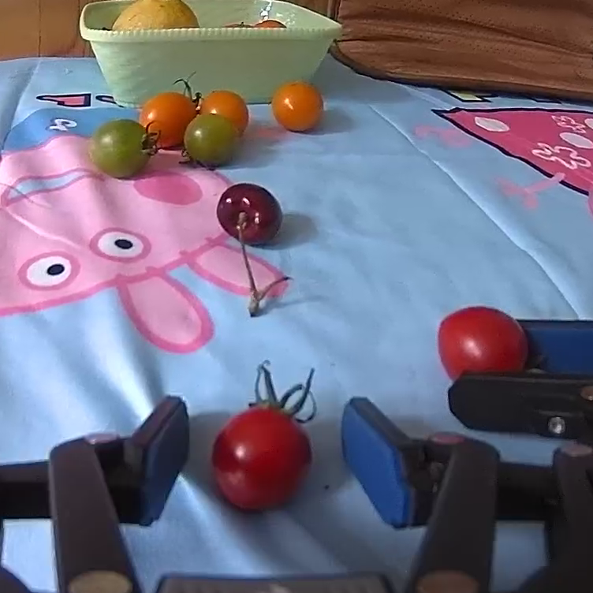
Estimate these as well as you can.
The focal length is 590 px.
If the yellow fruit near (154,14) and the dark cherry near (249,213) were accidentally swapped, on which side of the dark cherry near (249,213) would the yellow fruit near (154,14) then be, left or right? Right
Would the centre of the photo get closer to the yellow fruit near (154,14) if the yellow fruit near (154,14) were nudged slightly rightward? Yes
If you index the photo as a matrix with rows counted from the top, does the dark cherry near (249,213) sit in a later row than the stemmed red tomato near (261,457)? No
